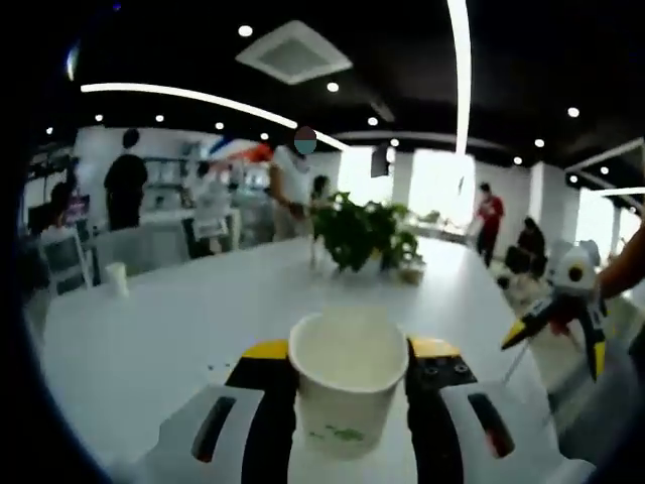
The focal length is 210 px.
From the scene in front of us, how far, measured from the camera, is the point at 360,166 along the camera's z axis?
5.36 meters

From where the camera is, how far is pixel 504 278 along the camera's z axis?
2444 millimetres

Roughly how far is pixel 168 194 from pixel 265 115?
252.5 cm

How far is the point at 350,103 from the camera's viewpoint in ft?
10.75

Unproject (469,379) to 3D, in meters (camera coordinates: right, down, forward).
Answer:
(0.049, 0.051, 0.062)

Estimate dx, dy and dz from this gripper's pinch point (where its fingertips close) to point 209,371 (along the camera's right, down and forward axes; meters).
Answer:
(-0.225, 0.158, 0.139)

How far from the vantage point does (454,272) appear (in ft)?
3.02

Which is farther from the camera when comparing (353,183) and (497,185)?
(353,183)

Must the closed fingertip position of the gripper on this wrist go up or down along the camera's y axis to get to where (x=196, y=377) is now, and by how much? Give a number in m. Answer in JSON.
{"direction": "down", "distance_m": 0.161}

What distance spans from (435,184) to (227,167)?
4.94 meters

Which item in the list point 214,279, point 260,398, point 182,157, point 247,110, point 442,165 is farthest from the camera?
point 442,165

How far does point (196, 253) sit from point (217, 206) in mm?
659

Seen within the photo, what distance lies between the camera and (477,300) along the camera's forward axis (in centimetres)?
63.2

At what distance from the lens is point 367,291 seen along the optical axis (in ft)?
2.20

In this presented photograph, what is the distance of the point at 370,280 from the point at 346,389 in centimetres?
69.4

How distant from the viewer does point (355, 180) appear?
5.47 m

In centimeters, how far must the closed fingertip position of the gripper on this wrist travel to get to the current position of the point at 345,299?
48.9

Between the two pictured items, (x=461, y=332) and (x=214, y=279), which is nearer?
(x=461, y=332)

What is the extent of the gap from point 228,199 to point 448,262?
2653 mm

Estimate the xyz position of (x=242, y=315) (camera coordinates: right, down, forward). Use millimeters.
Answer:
(-244, 161, 455)

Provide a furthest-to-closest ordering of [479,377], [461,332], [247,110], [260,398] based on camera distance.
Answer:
[247,110] > [461,332] > [479,377] > [260,398]

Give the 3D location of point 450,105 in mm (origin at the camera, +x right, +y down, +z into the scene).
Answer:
(1766, -2363, 2663)

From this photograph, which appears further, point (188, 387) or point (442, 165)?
point (442, 165)

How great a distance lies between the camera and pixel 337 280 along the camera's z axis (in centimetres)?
73.1

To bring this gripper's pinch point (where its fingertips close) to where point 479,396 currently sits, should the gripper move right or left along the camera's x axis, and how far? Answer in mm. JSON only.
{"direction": "right", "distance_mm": 49}

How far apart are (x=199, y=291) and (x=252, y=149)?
16.858ft

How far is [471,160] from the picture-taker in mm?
4163
